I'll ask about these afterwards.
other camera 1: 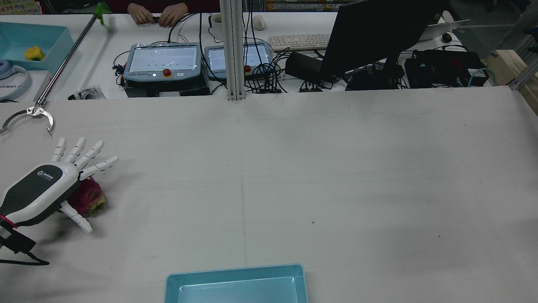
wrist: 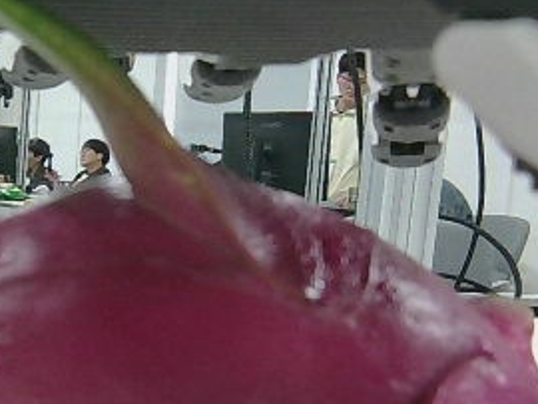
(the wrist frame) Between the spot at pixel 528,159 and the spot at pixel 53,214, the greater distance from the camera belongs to the spot at pixel 53,214.
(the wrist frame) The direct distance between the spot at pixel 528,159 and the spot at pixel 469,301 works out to 2.3 inches.
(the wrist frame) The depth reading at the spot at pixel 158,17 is 4.3 inches.
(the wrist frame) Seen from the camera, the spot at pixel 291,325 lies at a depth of 4.9 inches.
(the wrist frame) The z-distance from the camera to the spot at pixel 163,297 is 4.8 inches.
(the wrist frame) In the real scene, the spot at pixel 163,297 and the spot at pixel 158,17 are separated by 1.4 inches, point to point.
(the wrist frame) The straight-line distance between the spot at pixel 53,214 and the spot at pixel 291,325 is 1.5 inches.
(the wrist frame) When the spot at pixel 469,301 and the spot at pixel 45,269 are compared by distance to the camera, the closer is the spot at pixel 45,269.
